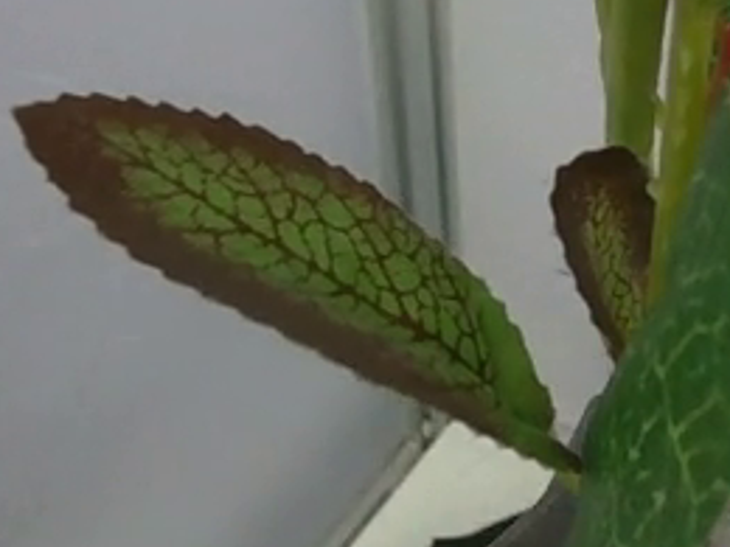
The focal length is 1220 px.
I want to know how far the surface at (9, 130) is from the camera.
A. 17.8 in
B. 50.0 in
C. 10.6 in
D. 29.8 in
A. 17.8 in
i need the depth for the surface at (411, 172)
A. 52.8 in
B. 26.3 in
B. 26.3 in
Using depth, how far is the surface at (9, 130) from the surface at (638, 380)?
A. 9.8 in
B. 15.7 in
B. 15.7 in
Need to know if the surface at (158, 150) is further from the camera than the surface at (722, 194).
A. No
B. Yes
B. Yes
